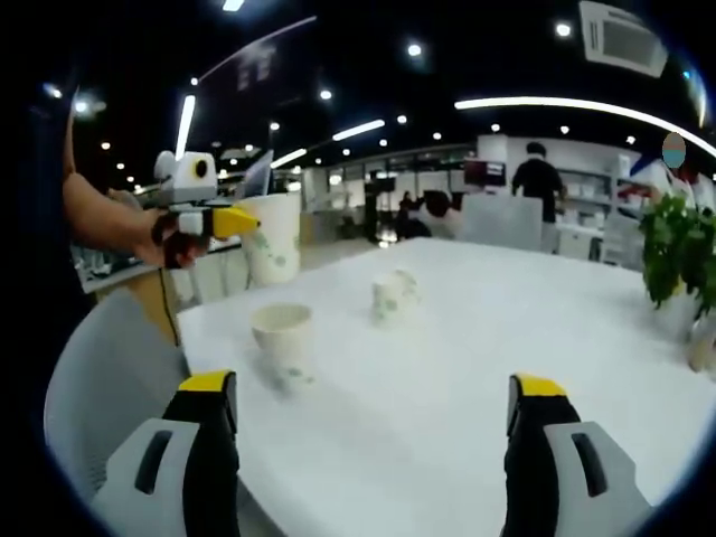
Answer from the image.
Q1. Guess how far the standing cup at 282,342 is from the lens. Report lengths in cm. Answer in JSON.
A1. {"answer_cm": 22.0}

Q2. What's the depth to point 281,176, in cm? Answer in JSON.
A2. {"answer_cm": 532.4}

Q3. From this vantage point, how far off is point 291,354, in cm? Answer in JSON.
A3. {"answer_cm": 22.8}

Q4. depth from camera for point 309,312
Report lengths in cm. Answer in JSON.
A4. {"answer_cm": 25.2}

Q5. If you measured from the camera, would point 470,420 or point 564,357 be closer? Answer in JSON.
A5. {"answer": "point 470,420"}

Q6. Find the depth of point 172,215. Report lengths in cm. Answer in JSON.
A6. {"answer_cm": 19.0}

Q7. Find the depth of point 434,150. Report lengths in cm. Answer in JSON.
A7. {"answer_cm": 510.9}

